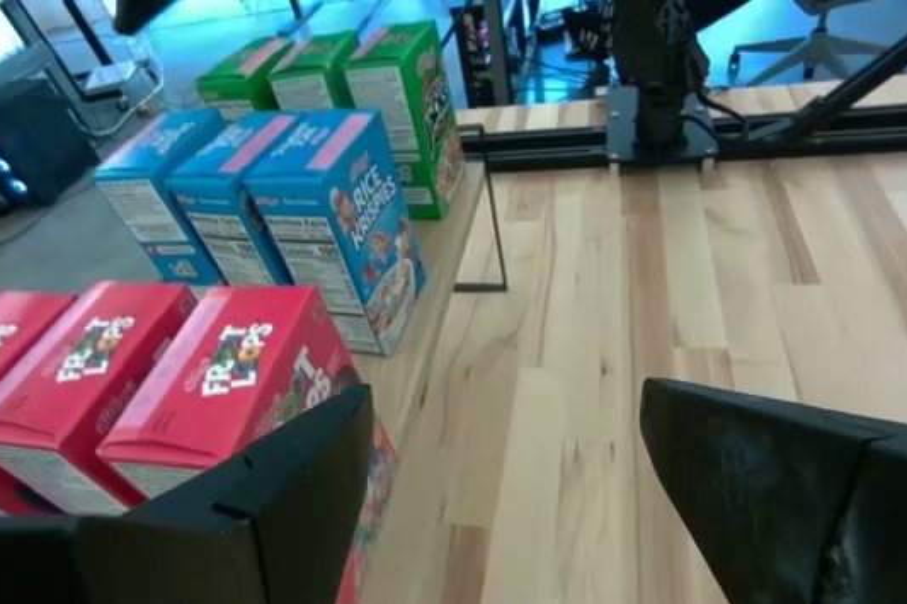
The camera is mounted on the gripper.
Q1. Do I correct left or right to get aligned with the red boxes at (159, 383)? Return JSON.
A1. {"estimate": "left"}

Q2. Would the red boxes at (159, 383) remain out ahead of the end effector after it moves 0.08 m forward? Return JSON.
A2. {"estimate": false}

